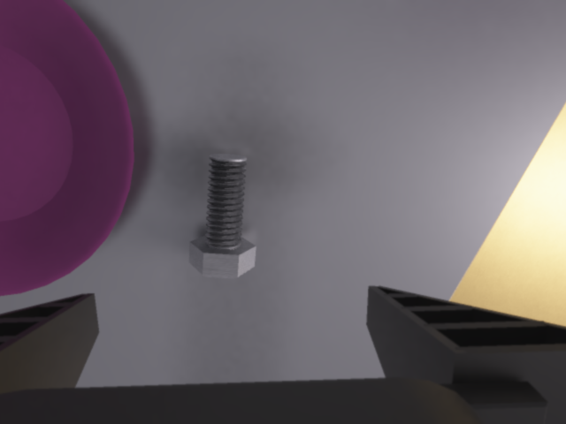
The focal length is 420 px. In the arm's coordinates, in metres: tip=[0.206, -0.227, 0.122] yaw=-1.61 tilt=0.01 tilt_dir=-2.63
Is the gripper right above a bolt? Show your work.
Bolt: pixel (224, 223)
Where the gripper would land: (239, 214)
Error right in the image ≈ -0.008 m
Error up in the image ≈ -0.002 m
Image right, in the arm's axes = (cos(yaw), sin(yaw)) = (cos(-1.61), sin(-1.61)) = (-0.039, -0.999)
Image up, in the arm's axes = (-sin(yaw), cos(yaw)) = (0.999, -0.039)
Move = error right * image right + error up * image up = -0.008 * (-0.039, -0.999) + (-0.002) * (0.999, -0.039) = (-0.002, 0.008) m
New position = tip + move = (0.206, -0.227) + (-0.002, 0.008) = (0.204, -0.219) m
Length of the move = sqrt((-0.002)^2 + 0.008^2) = 0.008 m
Lined up (within 0.02 m)? 0.008 < 0.02, so yes
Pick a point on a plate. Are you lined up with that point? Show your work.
Plate: pixel (0, 144)
Where the gripper would land: (239, 214)
Error right in the image ≈ -0.125 m
Error up in the image ≈ 0.037 m
Image right, in the arm's axes = (cos(yaw), sin(yaw)) = (cos(-1.61), sin(-1.61)) = (-0.039, -0.999)
Image up, in the arm's axes = (-sin(yaw), cos(yaw)) = (0.999, -0.039)
Move = error right * image right + error up * image up = -0.125 * (-0.039, -0.999) + 0.037 * (0.999, -0.039) = (0.042, 0.123) m
New position = tip + move = (0.206, -0.227) + (0.042, 0.123) = (0.248, -0.104) m
Length of the move = sqrt(0.042^2 + 0.123^2) = 0.130 m
Lined up (within 0.02 m)? 0.130 >= 0.02, so no
